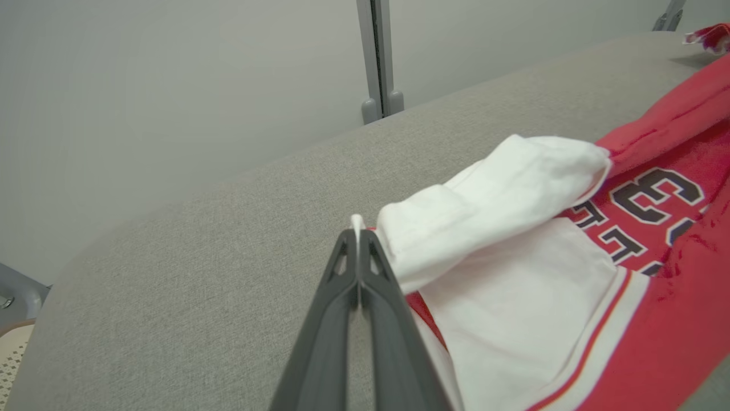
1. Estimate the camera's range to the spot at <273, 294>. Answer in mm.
222 mm from the camera.
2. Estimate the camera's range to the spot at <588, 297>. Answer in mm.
175 mm from the camera.
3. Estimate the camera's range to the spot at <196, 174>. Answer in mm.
634 mm from the camera.
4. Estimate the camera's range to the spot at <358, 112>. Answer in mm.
690 mm from the camera.
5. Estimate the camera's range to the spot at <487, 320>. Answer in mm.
176 mm from the camera.
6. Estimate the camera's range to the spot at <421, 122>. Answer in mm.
362 mm from the camera.
